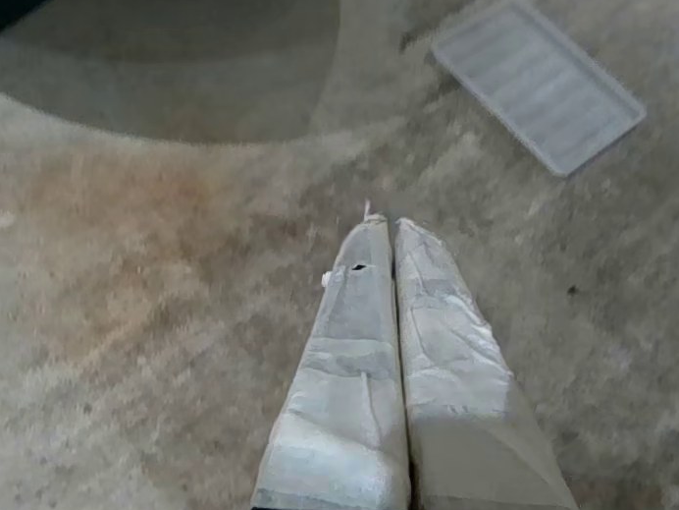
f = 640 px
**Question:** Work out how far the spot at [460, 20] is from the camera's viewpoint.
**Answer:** 94.3 cm.

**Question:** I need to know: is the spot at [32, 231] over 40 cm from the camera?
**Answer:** Yes.

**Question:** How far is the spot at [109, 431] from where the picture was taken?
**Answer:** 64.6 cm.

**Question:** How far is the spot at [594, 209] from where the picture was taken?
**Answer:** 82.3 cm.

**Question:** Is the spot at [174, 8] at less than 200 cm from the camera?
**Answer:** Yes.

